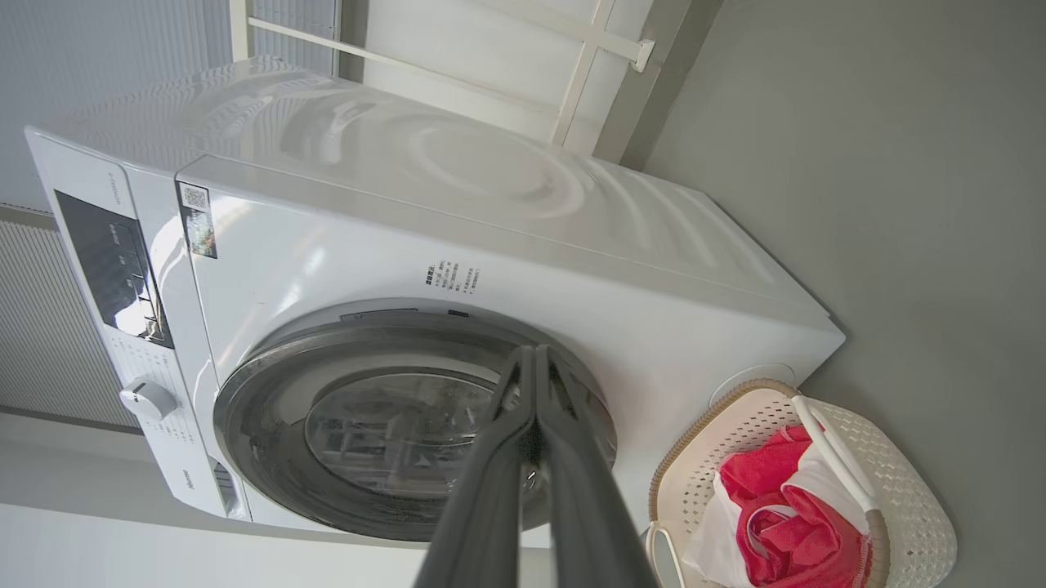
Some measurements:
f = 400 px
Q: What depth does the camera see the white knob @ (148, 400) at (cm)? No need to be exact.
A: Seen from the camera, the white knob @ (148, 400) lies at a depth of 48 cm.
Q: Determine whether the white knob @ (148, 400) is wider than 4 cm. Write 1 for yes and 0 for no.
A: 1
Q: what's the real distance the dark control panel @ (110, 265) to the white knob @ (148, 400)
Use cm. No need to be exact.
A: From the dark control panel @ (110, 265) to the white knob @ (148, 400) it is 18 cm.
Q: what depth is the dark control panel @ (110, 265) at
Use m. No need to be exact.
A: Relative to the camera, the dark control panel @ (110, 265) sits at a depth of 0.40 m.
